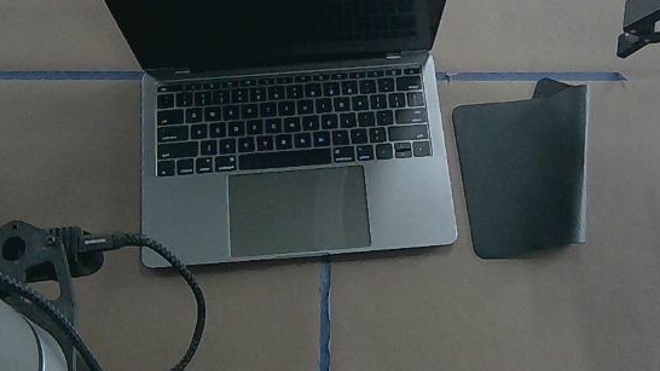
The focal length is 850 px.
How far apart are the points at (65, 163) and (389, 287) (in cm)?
35.1
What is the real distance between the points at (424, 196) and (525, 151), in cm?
11.6
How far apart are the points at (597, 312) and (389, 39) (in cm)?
35.0
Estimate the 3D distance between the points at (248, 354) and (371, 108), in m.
0.276
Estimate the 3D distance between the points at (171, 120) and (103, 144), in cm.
7.4
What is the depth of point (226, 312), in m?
0.807
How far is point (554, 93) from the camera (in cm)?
88.9
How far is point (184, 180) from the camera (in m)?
0.852
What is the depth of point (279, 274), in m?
0.822
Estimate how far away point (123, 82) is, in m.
0.893
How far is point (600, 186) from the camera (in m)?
0.858
